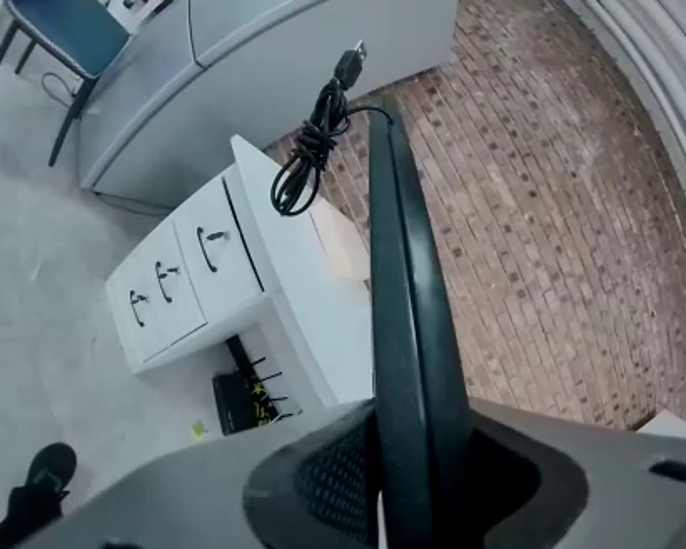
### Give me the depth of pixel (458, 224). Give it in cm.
95.9

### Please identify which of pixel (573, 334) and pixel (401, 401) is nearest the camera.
pixel (401, 401)

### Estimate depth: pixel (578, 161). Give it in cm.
77.3

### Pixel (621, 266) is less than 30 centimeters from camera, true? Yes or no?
no

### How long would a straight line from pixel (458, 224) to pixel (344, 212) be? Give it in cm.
49.0

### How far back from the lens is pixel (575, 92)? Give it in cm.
73.7

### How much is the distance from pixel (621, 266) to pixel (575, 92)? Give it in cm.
91.4

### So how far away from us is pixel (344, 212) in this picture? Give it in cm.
109.1

